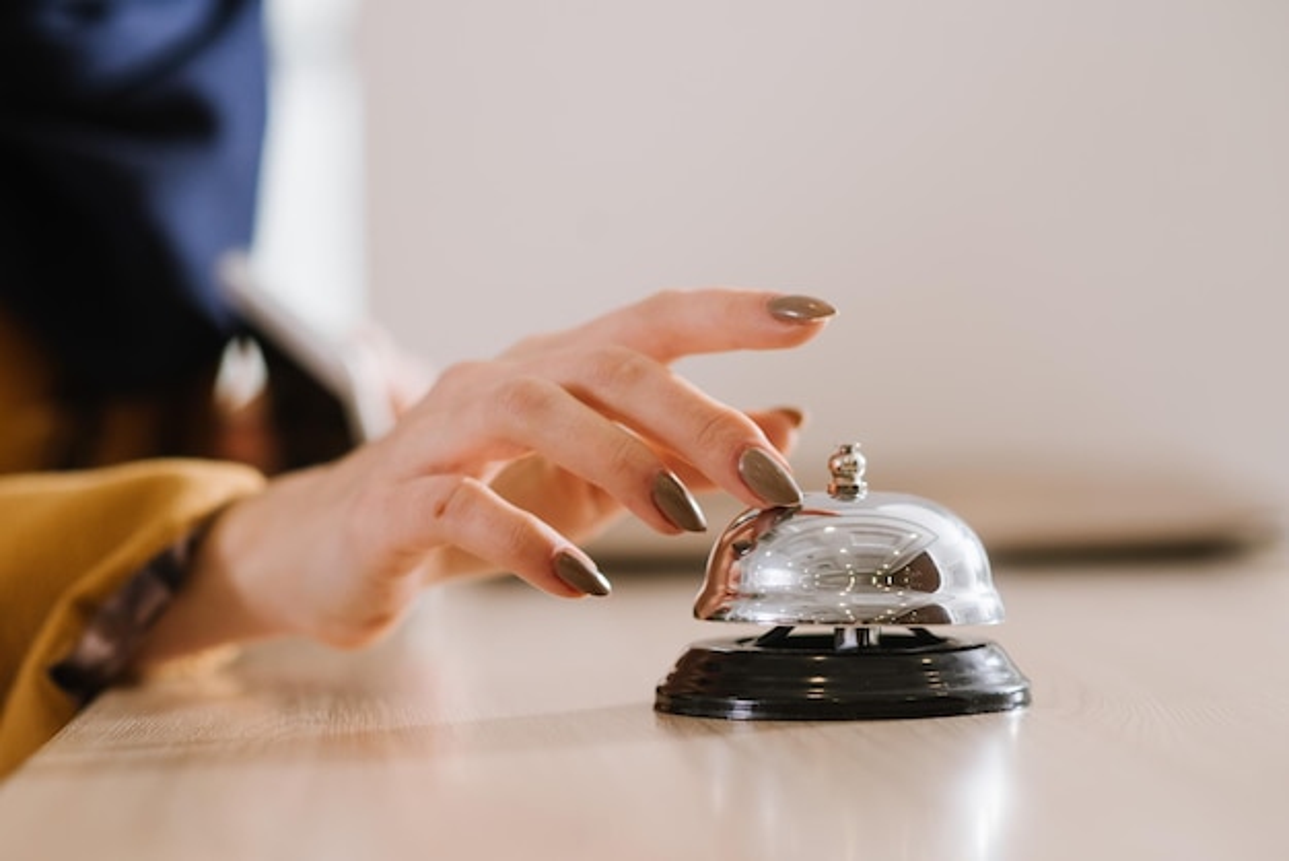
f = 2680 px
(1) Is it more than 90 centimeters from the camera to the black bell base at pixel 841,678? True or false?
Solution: false
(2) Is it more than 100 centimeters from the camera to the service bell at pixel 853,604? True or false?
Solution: false
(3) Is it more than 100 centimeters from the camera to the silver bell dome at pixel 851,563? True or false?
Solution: false
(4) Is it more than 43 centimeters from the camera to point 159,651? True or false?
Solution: true
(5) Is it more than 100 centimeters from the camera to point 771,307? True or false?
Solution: false
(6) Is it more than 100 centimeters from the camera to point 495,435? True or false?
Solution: false
